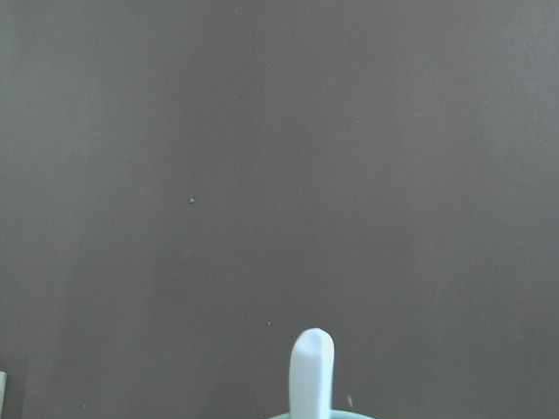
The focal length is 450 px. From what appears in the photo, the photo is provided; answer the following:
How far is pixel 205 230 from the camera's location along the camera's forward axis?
11.41 inches

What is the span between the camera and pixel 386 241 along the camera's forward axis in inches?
9.84

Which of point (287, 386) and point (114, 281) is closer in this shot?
point (287, 386)

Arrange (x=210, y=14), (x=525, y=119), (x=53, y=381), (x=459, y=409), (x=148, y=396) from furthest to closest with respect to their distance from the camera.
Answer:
(x=210, y=14), (x=53, y=381), (x=148, y=396), (x=525, y=119), (x=459, y=409)

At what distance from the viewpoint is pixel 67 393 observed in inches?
11.42

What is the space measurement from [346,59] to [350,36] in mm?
17

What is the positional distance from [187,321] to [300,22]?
0.213 metres

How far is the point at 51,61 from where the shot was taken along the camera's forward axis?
385mm

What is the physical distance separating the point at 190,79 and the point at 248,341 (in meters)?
0.189

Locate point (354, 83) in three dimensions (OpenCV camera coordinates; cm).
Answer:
(4.7, -7.9, 28.4)

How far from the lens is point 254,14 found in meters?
0.327

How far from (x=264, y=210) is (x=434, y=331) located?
0.118m

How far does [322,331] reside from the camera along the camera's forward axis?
24.2cm

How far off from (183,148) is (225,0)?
120mm

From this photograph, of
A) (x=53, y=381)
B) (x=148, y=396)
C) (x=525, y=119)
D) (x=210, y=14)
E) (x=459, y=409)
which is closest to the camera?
(x=459, y=409)

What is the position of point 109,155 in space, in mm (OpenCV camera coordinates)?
(-126, -40, 334)

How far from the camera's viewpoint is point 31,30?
0.405 m

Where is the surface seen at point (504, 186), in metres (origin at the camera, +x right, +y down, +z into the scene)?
(0.119, -0.012, 0.238)

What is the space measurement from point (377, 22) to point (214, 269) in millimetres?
189

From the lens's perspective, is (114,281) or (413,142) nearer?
(413,142)

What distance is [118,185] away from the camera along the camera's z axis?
324 mm

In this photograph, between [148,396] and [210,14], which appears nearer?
[148,396]

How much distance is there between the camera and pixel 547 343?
0.212 m
